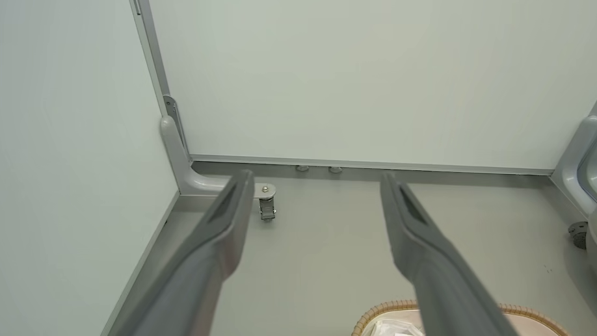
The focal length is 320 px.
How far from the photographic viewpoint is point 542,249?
2.178ft

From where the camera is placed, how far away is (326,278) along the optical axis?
2.015 ft

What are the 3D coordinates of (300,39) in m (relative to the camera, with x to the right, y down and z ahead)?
(0.006, -0.248, 0.606)

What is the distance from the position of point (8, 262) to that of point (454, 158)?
2.655 feet

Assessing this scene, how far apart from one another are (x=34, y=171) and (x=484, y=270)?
739 mm

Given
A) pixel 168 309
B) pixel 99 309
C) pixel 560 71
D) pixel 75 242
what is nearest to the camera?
pixel 168 309

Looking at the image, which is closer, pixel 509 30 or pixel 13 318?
pixel 13 318

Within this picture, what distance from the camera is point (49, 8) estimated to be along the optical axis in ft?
1.076

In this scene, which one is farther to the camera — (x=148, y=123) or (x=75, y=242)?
(x=148, y=123)

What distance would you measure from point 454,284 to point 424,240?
0.013 m

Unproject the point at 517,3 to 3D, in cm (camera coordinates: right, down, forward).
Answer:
(39.8, -29.9, 54.8)

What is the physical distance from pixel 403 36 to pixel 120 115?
509mm

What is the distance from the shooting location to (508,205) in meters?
0.769

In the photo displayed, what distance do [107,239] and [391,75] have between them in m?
0.577

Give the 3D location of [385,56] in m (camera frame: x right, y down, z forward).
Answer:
(0.174, -0.220, 0.618)

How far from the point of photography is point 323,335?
0.532 metres

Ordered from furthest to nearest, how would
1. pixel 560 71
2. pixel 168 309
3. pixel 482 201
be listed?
pixel 482 201 > pixel 560 71 > pixel 168 309

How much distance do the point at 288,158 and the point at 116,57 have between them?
0.428 m

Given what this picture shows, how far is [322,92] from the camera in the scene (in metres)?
0.671

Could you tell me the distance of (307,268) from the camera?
2.076 feet

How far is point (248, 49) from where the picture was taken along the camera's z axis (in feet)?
2.046

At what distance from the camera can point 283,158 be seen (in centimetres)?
78.2

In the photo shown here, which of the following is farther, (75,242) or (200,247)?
(75,242)
